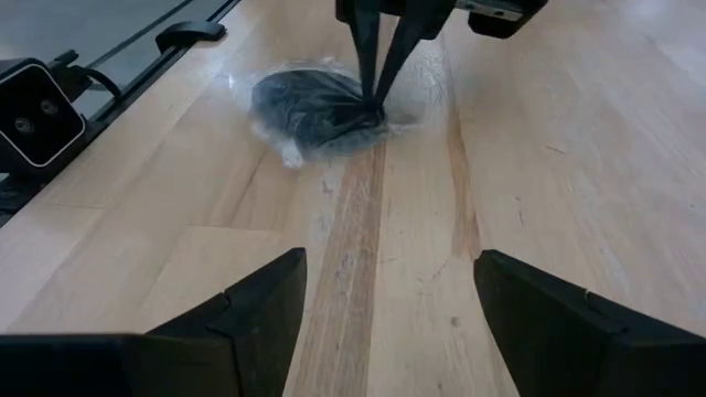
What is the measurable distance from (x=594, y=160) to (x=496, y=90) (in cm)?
8.8

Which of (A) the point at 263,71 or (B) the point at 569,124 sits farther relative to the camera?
(A) the point at 263,71

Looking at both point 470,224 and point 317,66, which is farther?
point 317,66

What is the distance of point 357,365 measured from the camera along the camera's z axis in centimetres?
12.8

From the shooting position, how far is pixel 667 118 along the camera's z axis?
23.8 cm

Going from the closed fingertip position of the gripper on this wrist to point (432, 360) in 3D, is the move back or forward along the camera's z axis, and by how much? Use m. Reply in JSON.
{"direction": "forward", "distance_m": 0.020}

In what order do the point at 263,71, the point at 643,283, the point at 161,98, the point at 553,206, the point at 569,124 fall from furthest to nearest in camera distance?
the point at 263,71
the point at 161,98
the point at 569,124
the point at 553,206
the point at 643,283

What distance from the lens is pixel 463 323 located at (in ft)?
0.46

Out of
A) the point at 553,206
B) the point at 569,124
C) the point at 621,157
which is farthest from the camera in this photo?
the point at 569,124

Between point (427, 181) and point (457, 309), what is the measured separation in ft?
0.25

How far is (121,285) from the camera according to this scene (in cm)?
15.1

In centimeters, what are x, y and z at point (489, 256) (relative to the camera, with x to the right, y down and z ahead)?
(3.7, 1.5, 10.0)

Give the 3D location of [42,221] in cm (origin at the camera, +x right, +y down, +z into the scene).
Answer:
(-15.4, 1.0, 17.6)

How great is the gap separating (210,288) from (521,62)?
0.29 meters

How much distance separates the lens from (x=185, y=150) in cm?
21.5

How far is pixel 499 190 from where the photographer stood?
0.625 ft

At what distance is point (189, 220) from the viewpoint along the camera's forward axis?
0.18 meters

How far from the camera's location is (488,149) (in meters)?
0.21

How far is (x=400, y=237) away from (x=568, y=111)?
166 millimetres

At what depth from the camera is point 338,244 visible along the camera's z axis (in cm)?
16.6

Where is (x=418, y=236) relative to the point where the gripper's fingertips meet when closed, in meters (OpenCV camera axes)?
(0.019, -0.002, 0.060)

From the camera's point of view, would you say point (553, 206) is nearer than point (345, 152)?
Yes

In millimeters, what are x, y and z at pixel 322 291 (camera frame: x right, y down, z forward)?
(-13, 37, 149)

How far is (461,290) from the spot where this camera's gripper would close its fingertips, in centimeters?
5.5

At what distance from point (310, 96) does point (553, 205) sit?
0.16 meters

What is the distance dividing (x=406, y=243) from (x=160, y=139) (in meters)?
0.17

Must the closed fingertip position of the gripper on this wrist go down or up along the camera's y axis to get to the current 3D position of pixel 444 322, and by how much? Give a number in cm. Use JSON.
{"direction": "down", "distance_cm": 2.8}
